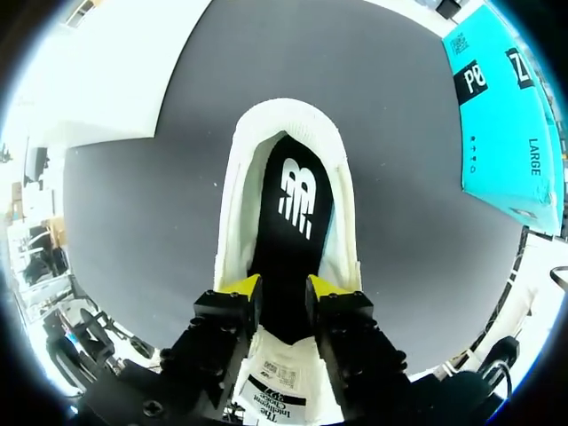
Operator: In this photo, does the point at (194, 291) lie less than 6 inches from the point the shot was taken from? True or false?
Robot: False
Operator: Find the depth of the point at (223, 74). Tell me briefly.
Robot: 6.7 inches from the camera.
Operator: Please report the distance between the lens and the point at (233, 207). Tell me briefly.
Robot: Depth: 4.0 inches.
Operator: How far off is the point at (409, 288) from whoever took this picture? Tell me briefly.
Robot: 7.5 inches, roughly.
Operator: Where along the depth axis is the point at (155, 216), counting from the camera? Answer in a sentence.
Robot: I'd estimate 7.7 inches.
